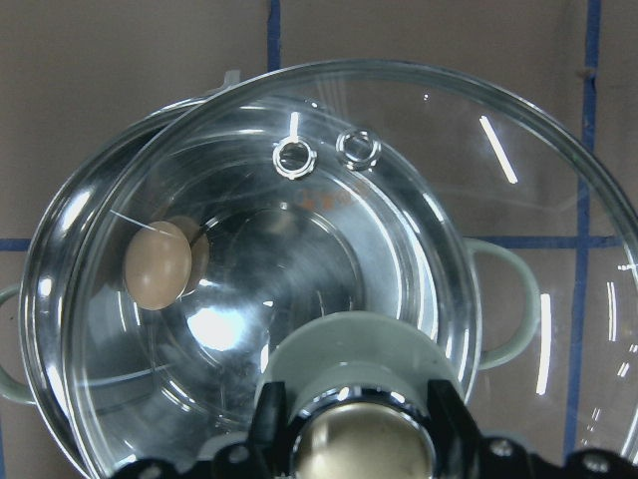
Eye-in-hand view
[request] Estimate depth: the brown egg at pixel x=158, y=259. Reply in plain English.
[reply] Seen from the camera, the brown egg at pixel x=158, y=259 lies at a depth of 23.8 centimetres.
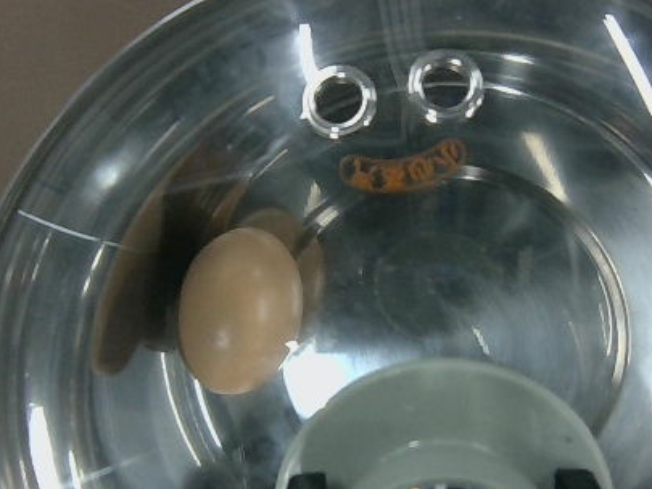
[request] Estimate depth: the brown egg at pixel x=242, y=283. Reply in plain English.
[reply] Seen from the camera, the brown egg at pixel x=242, y=283 lies at a depth of 24.7 centimetres.
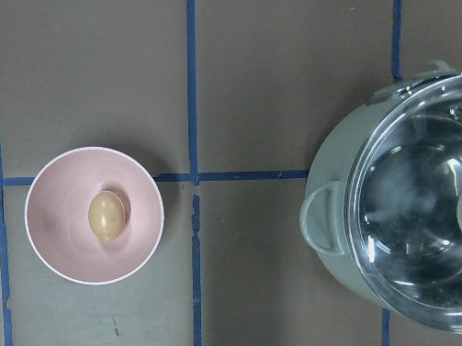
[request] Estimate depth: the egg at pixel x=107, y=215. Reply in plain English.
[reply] Seen from the camera, the egg at pixel x=107, y=215 lies at a depth of 48.4 centimetres.
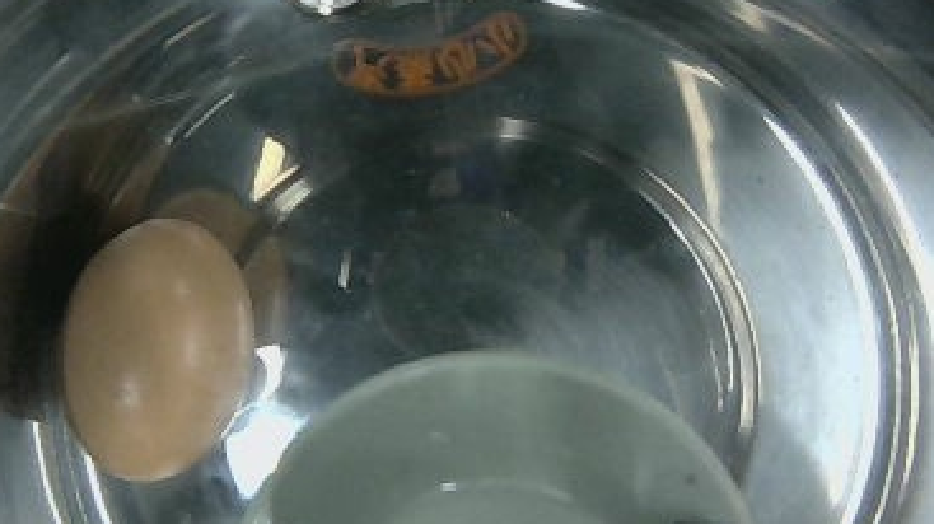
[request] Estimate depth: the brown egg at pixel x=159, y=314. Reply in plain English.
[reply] Seen from the camera, the brown egg at pixel x=159, y=314 lies at a depth of 25.2 centimetres.
